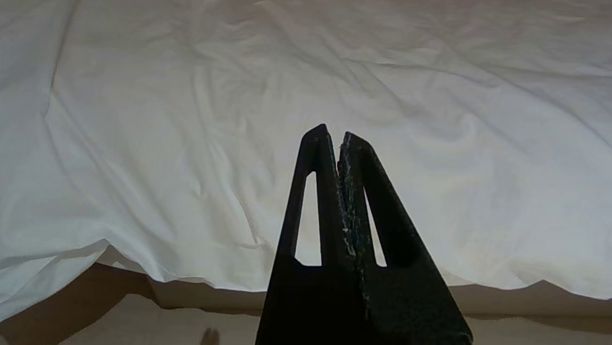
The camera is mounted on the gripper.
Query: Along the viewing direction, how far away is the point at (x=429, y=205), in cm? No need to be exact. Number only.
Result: 46
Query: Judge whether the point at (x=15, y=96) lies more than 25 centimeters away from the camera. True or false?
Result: true
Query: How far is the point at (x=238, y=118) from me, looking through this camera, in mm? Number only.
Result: 465
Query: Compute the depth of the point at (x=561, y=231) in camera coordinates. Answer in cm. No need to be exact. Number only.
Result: 46
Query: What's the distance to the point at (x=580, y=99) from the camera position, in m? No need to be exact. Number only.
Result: 0.46
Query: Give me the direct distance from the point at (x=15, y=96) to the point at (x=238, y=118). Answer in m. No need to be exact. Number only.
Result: 0.26
